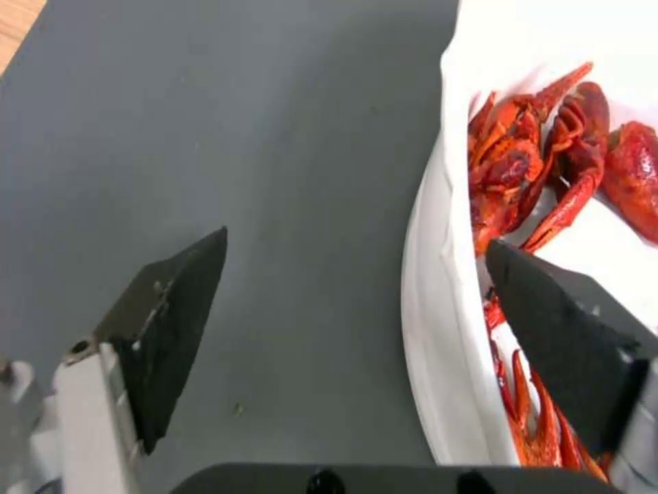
Q: Can you tell me whether the surface at (317, 285) or the surface at (286, 40) is closer to the camera?
A: the surface at (317, 285)
Q: Can you tell me whether the surface at (615, 234) or the surface at (105, 239) is closer to the camera?
A: the surface at (105, 239)
Q: Checking: how far is the surface at (105, 239) from the surface at (371, 418)?
A: 14.0 cm
Q: Give me the range from the camera to the surface at (268, 433).
A: 14.7 cm
Q: Distance between the surface at (313, 315) and the surface at (286, 40) please
A: 12.7 cm
